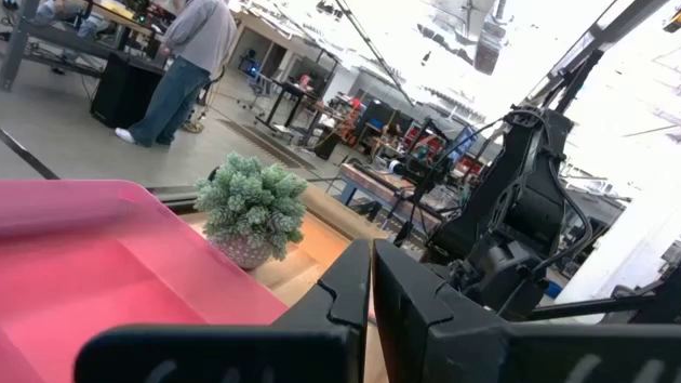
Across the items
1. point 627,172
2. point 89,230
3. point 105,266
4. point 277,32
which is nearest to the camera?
point 105,266

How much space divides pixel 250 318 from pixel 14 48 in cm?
347.6

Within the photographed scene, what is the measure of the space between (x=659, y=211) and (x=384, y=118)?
3304 mm

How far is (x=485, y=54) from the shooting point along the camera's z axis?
14.644 feet

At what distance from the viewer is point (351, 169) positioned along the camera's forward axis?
194.3 cm

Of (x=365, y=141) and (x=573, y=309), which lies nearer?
(x=573, y=309)

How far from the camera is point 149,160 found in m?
2.898

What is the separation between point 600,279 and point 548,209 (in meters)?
4.115

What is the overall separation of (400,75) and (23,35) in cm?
402.3

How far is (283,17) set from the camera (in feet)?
16.875

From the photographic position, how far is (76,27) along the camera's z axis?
308.0 centimetres

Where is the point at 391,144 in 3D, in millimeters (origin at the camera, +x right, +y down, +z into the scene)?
(749, -685, 5118)

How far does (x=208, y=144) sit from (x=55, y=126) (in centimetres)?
159.1

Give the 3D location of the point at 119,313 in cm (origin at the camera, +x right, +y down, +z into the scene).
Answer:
(-19.9, 11.0, 31.3)

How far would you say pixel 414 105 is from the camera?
5026mm

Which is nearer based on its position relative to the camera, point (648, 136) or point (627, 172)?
point (648, 136)

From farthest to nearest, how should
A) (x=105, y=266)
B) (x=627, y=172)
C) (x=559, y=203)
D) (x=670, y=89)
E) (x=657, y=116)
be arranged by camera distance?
1. (x=627, y=172)
2. (x=657, y=116)
3. (x=670, y=89)
4. (x=559, y=203)
5. (x=105, y=266)

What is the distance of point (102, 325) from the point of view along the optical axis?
295 millimetres

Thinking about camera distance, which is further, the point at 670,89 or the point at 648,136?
the point at 648,136

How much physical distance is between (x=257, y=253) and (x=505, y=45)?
4.679 meters

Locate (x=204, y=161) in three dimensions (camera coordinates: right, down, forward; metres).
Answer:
(-1.370, -0.300, 3.551)

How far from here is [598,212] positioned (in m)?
4.354

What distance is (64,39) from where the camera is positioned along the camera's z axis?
286.2 cm
